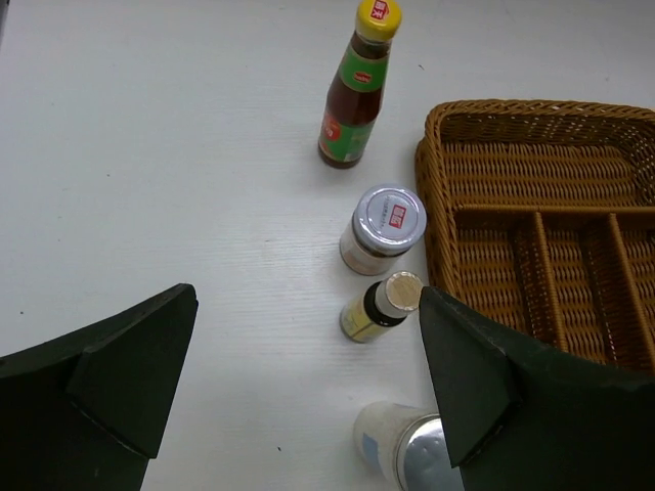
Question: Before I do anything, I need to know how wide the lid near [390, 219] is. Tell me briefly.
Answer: Probably around 5.9cm.

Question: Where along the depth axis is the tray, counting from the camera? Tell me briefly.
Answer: Close to 47.0cm.

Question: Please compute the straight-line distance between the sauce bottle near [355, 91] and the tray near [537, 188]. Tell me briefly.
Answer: Roughly 26.8cm.

